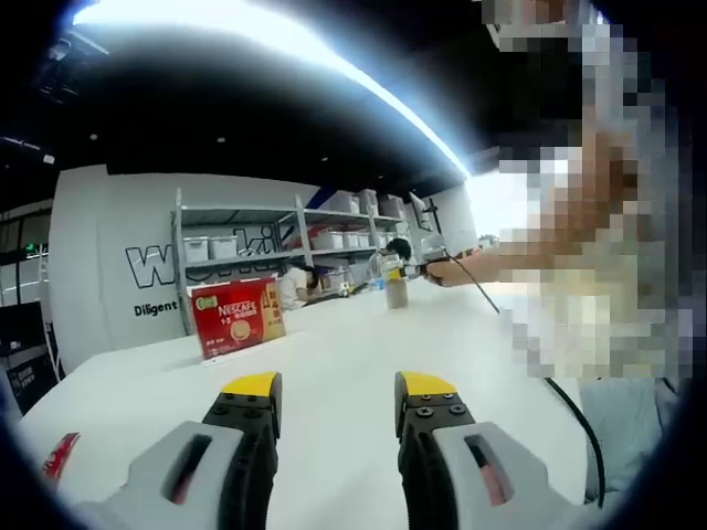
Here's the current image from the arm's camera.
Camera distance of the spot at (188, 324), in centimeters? The camera is 206.8 cm from the spot at (188, 324).
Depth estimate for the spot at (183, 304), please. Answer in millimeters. The depth is 2075 mm.
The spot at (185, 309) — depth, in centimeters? The depth is 207.6 cm.
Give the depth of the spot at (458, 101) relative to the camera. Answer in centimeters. About 212.3 cm.
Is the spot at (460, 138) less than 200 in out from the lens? Yes.
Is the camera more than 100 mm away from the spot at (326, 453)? Yes.
